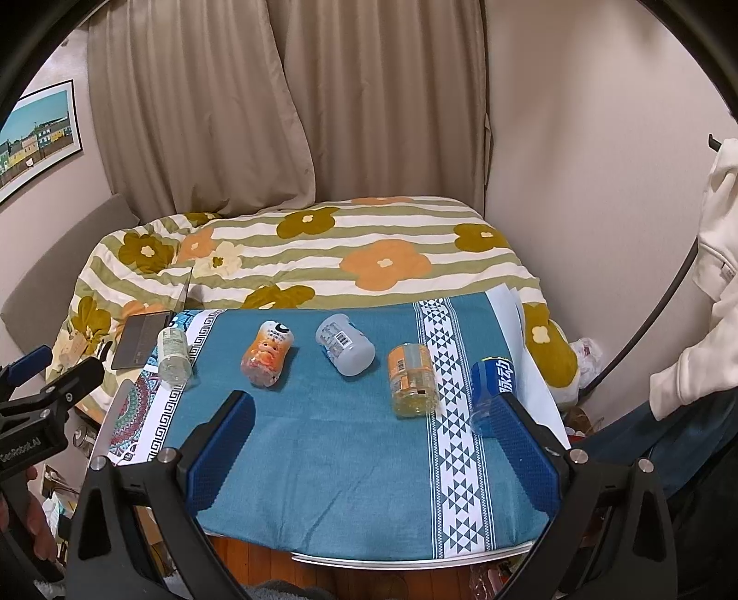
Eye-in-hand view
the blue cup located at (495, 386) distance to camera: 30.8cm.
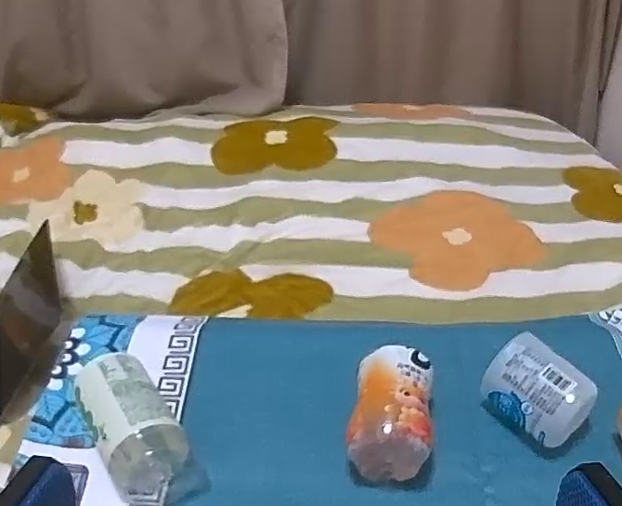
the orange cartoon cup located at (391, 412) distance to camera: 36.6cm.
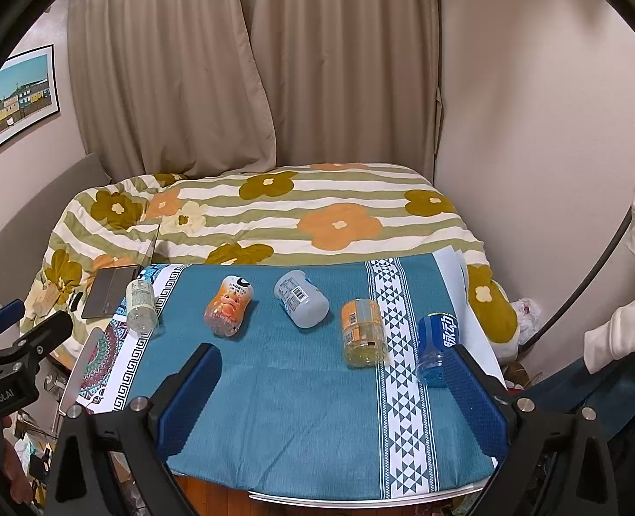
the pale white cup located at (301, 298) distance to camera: 38.2cm.
